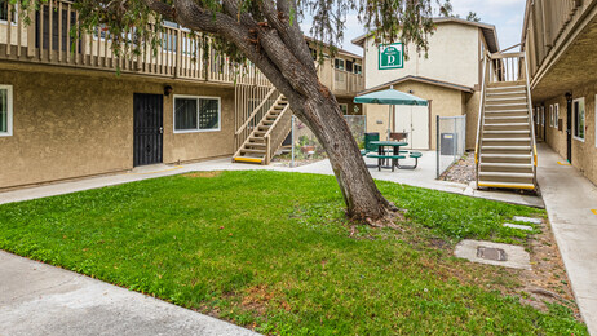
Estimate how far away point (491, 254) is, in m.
4.770
